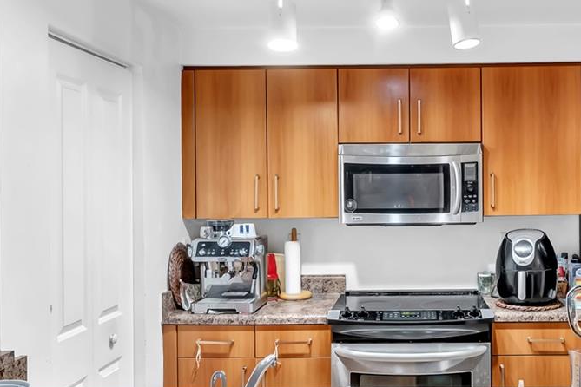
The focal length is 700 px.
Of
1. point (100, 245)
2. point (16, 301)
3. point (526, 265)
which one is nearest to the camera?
point (16, 301)

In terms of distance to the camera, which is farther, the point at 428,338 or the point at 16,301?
the point at 428,338

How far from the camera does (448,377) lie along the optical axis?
319 cm

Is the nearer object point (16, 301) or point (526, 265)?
point (16, 301)

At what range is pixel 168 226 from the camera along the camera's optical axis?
3.60 meters

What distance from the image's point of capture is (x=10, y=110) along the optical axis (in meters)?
2.14

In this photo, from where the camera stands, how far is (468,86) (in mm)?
3472

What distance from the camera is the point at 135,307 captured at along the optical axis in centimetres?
324

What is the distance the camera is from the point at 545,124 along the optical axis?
3417 millimetres

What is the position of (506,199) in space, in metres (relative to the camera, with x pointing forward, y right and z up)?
(3.46, 1.11, -0.03)

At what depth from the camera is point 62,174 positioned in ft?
8.30

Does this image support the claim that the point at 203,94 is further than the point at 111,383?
Yes

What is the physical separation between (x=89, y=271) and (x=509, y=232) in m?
1.98

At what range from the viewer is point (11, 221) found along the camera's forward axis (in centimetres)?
214

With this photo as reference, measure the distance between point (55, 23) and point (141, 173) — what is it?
3.18ft

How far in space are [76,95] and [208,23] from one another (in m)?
1.06

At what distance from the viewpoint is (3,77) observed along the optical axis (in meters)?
2.11

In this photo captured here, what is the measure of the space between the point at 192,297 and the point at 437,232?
4.40 feet

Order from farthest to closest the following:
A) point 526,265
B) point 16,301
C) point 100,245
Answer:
point 526,265
point 100,245
point 16,301

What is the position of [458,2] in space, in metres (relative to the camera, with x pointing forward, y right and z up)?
(2.88, 0.71, 0.81)

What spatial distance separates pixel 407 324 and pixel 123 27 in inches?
70.7

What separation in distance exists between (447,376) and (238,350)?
1.01 m

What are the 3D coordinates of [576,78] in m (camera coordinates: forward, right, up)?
(3.38, 1.45, 0.59)
